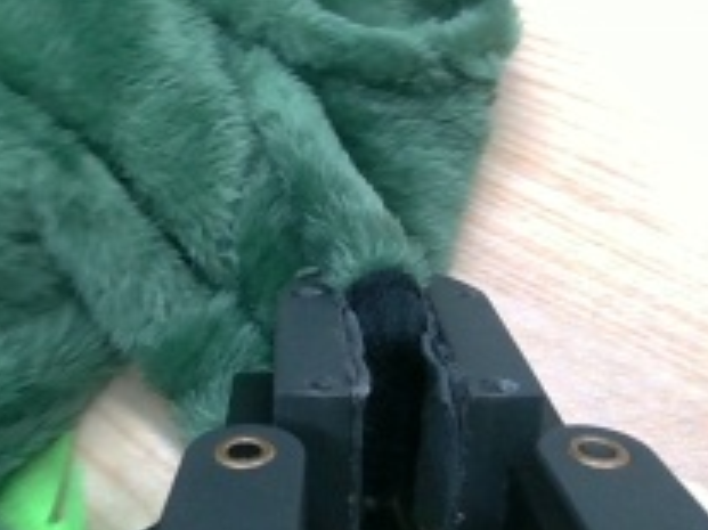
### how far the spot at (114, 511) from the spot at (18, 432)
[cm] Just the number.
1.7

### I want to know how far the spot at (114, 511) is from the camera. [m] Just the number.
0.100

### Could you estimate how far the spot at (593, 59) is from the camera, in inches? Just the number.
6.2

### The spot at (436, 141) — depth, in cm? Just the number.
11.7

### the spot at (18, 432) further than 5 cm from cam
Yes

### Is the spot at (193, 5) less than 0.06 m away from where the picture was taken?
No

